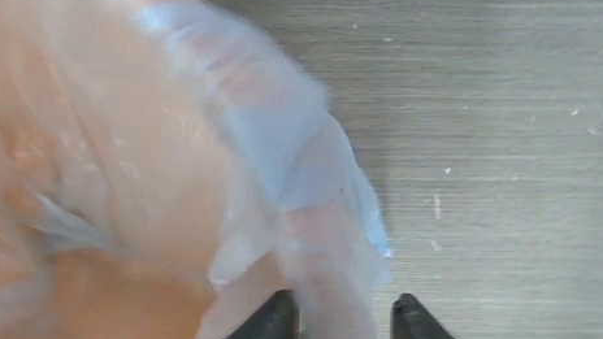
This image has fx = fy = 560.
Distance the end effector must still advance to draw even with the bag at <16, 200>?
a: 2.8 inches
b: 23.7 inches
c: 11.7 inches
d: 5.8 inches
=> d
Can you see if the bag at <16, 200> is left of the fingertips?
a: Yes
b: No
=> a
